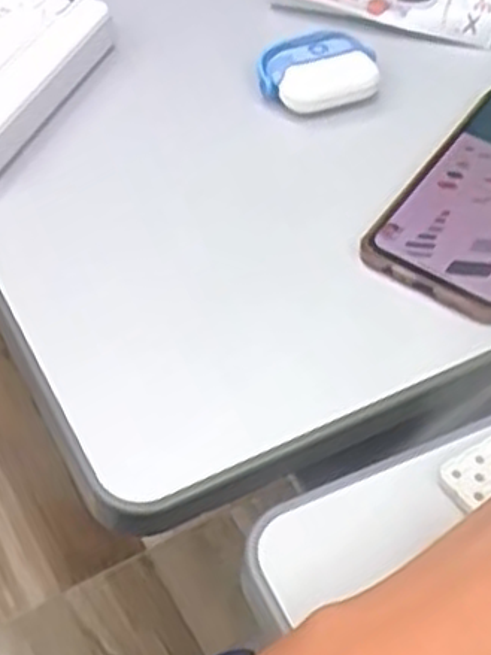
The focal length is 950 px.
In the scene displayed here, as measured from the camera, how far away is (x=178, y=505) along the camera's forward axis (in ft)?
1.250

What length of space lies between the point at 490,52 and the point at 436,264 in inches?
7.50

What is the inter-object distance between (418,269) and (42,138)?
20.5cm

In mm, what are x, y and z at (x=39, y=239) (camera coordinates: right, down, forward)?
(-113, -48, 515)

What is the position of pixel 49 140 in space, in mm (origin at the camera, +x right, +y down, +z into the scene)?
(-103, -99, 496)

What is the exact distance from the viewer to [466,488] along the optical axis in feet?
1.275

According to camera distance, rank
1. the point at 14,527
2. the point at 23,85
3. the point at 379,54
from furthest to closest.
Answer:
the point at 14,527 → the point at 379,54 → the point at 23,85

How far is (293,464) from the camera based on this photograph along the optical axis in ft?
1.334

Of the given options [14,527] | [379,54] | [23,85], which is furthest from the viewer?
[14,527]

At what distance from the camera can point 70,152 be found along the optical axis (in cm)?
50.8

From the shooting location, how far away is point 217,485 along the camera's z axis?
382 millimetres

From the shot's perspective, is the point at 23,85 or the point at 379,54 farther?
the point at 379,54

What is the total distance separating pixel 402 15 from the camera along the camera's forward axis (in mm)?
572

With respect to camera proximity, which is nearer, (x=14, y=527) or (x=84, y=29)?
(x=84, y=29)

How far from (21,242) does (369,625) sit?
11.41 inches

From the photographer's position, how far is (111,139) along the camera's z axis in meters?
0.530

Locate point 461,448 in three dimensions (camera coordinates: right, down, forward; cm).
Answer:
(8.9, 5.0, 40.0)

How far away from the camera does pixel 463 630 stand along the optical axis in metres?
0.308

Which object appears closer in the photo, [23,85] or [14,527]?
[23,85]

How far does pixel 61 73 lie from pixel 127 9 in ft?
1.542

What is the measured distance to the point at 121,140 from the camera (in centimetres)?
53.5

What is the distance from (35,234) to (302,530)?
0.231m

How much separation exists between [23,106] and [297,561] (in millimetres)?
262
